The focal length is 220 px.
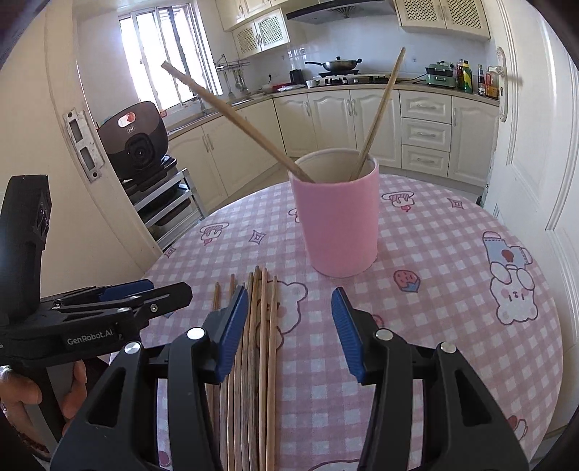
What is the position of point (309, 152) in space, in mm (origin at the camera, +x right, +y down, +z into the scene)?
(208, -823, 2097)

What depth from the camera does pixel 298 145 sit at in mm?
2124

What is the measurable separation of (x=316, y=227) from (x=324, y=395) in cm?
14.0

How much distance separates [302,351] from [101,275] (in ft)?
1.205

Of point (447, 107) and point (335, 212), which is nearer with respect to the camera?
point (335, 212)

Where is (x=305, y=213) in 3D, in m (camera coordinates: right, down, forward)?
(0.015, -0.019, 0.190)

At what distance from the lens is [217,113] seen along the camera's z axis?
1494 millimetres

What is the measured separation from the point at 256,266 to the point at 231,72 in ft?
8.632

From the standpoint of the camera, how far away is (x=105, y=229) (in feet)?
0.974

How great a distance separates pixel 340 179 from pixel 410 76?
83.12 inches

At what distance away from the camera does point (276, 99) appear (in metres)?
1.865

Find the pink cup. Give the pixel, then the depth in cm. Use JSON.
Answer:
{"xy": [340, 225], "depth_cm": 18.1}

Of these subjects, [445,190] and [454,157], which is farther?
[454,157]

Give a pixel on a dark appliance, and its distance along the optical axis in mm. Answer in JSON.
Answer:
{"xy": [138, 144], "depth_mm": 627}

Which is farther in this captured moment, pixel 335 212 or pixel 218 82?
pixel 218 82

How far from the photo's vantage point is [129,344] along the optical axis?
0.063 m

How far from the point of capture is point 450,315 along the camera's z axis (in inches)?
6.12

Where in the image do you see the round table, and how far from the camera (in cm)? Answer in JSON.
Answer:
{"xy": [453, 253], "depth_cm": 20.4}

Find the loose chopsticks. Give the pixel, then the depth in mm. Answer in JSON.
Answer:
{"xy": [261, 325], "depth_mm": 195}

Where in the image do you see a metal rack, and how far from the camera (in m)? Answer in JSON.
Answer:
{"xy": [169, 202], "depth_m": 0.838}

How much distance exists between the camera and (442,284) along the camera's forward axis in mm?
182

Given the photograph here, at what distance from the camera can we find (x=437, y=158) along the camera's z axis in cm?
136.4
